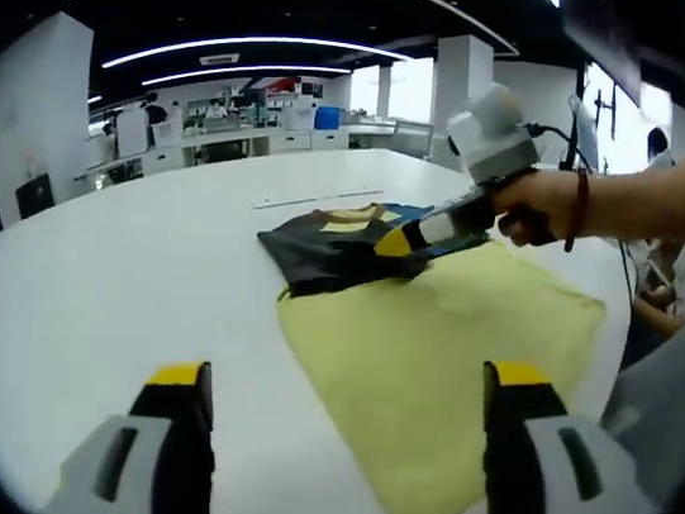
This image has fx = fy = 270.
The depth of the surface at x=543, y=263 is 34.2cm.
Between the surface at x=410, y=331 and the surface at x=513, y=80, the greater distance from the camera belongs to the surface at x=513, y=80.
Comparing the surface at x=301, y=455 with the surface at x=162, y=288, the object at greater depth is the surface at x=162, y=288.
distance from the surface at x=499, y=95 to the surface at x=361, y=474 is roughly 28.7cm
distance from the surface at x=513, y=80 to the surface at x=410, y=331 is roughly 569.4cm
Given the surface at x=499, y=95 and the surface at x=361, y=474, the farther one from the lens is the surface at x=499, y=95.
